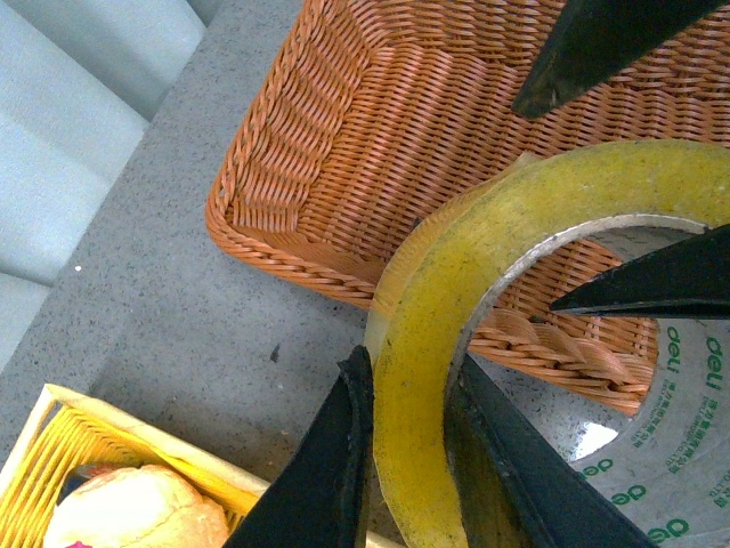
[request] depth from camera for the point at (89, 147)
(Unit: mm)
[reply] Depth: 360 mm.
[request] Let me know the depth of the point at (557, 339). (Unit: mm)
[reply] Looks like 226 mm.
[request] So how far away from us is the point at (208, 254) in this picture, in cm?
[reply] It's 34.2 cm away.
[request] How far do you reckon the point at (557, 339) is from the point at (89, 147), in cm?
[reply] I'd say 36.8 cm.
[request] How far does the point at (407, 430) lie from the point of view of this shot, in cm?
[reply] Estimated at 8.9 cm.
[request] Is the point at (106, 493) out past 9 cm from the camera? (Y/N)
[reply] Y
